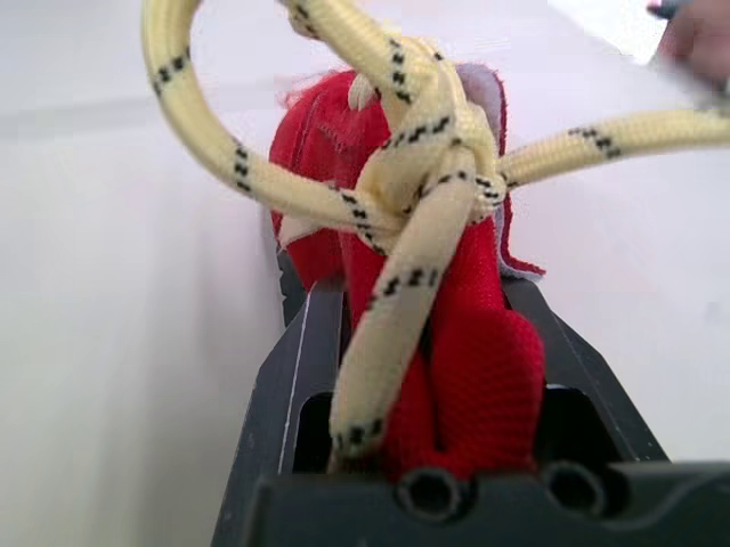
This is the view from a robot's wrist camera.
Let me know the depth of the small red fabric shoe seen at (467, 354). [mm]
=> 58
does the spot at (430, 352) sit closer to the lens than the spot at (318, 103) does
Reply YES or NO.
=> YES
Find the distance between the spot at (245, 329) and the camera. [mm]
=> 122
